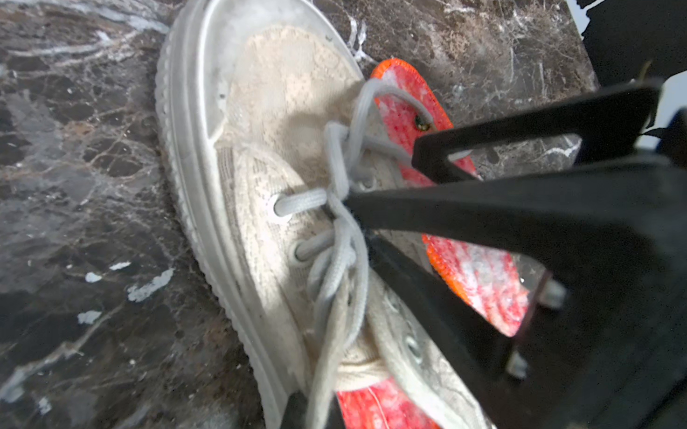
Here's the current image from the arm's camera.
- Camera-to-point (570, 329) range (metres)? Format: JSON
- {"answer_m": 0.068}
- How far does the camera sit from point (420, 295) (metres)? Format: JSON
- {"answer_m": 0.098}
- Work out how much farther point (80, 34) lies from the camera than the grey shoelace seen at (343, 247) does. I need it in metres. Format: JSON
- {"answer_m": 0.025}
